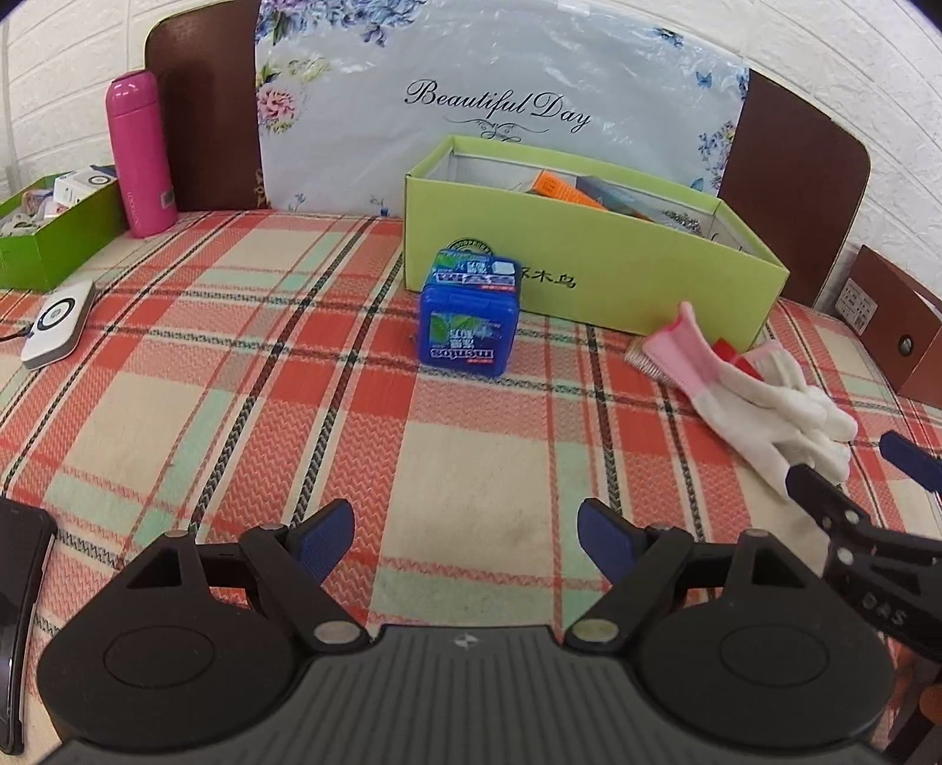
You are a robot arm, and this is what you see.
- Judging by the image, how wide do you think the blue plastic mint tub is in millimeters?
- 54 mm, roughly.
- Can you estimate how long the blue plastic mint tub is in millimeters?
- 76 mm.
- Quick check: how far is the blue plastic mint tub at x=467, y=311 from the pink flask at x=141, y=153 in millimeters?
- Just about 411 mm.
